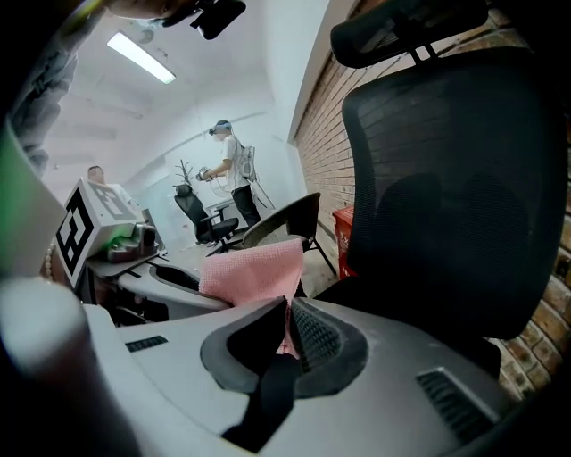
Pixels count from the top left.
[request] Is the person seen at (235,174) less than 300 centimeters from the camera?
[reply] Yes
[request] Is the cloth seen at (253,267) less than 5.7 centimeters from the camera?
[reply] No
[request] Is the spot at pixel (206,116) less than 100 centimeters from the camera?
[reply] No
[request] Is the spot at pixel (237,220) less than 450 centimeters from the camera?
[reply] Yes
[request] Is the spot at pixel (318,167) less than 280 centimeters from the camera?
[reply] Yes
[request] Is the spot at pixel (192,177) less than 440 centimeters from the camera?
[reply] Yes
